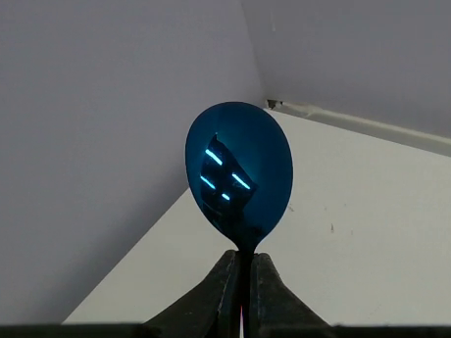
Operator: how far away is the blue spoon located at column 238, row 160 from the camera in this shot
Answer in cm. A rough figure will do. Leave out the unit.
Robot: 13
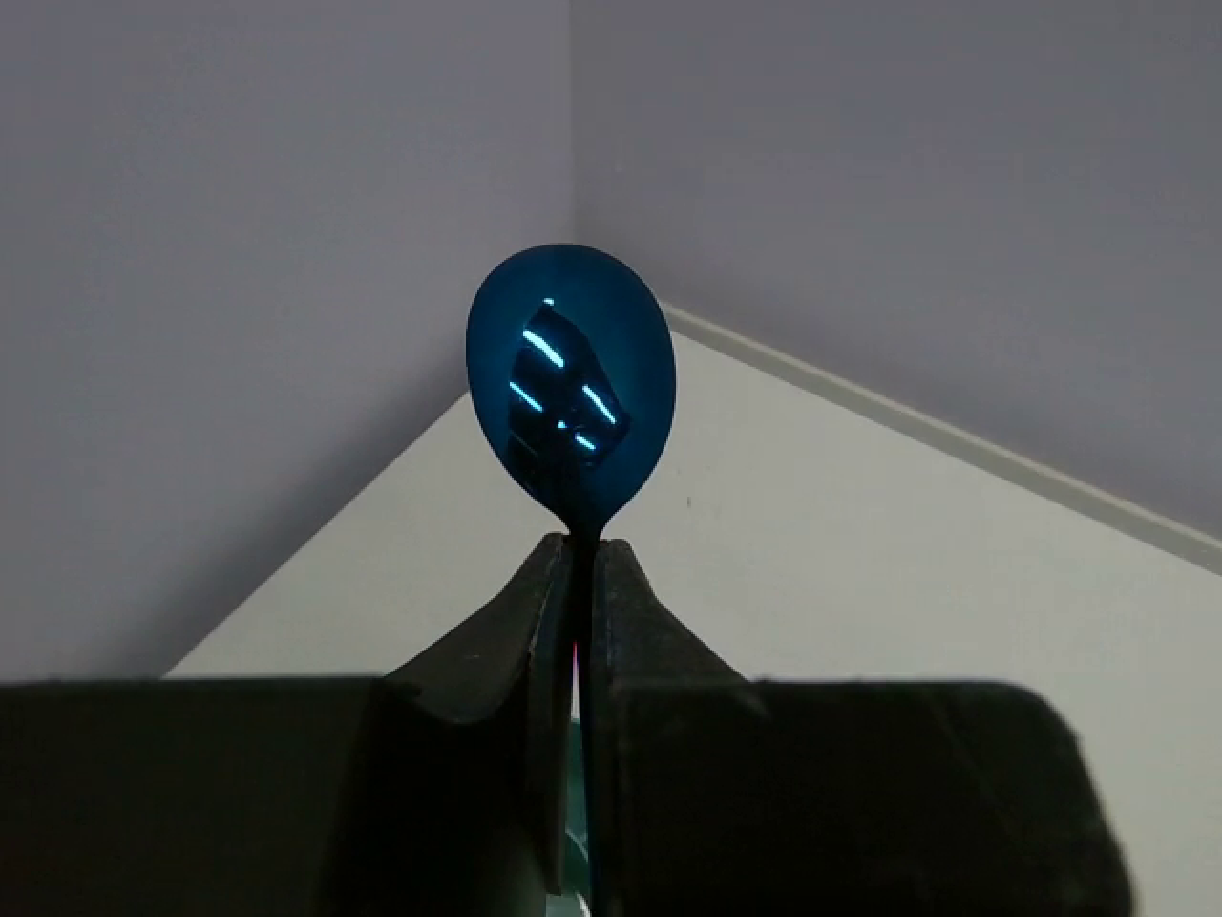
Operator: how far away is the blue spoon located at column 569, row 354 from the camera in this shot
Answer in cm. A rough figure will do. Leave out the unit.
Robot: 12
